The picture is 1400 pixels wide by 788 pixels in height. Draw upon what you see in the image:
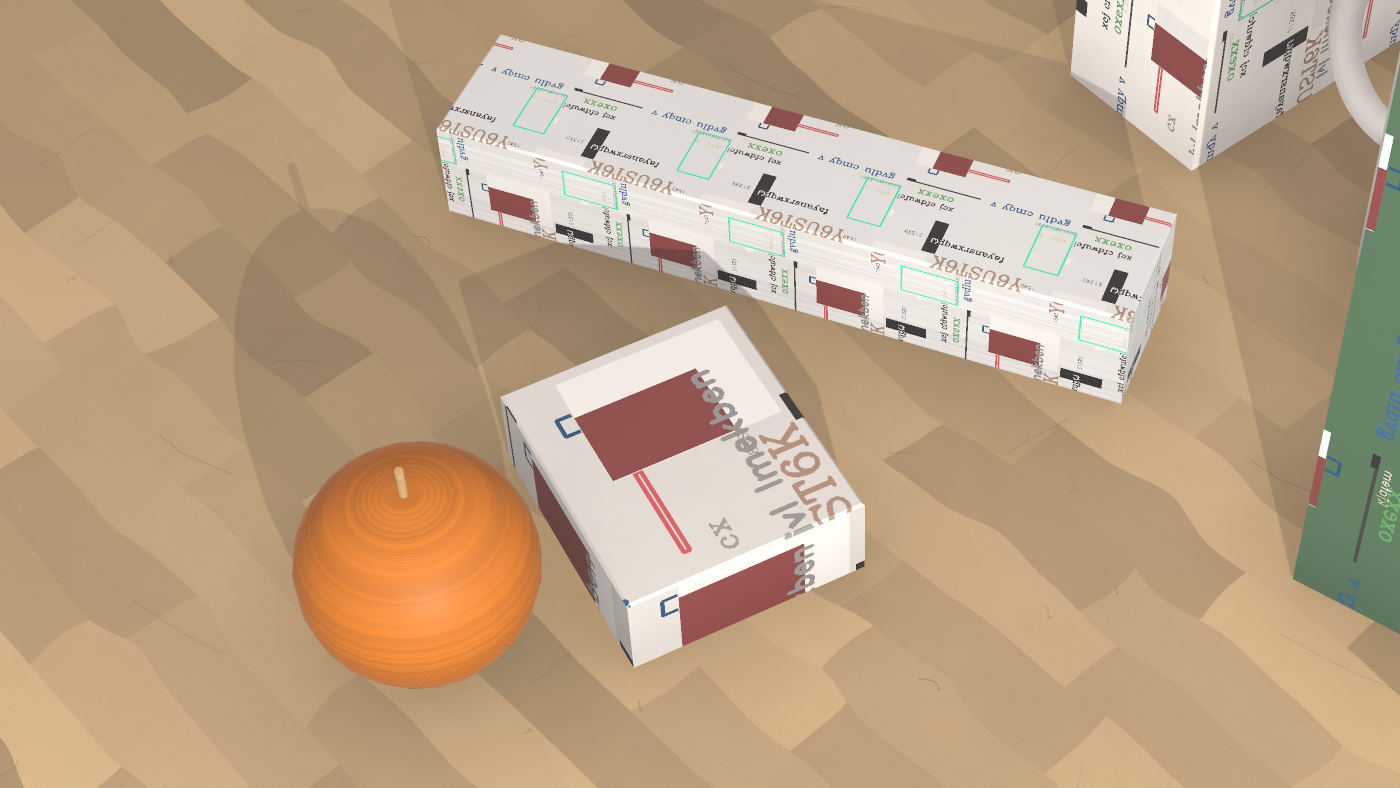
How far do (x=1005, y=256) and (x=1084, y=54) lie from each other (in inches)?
4.54

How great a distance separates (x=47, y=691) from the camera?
0.76 metres

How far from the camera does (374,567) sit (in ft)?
2.35

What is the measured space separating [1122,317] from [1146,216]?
0.04m

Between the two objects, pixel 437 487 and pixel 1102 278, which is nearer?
pixel 437 487

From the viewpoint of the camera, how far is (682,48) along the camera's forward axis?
917 mm

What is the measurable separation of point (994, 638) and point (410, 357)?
20.0cm

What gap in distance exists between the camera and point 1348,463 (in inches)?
28.41

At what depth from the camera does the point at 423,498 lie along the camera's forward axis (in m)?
0.72

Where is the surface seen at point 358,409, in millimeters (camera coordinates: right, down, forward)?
(-101, 5, 824)

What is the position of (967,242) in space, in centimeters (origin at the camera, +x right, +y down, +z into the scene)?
(7.8, -4.4, 80.6)

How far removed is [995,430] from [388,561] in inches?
7.61

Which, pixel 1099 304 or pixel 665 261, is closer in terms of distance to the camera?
pixel 1099 304

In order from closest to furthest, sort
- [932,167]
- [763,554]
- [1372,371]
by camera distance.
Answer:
1. [1372,371]
2. [763,554]
3. [932,167]

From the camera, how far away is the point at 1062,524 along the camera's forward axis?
2.578 ft

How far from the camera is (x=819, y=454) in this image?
0.77 meters

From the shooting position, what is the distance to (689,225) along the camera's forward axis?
32.71 inches
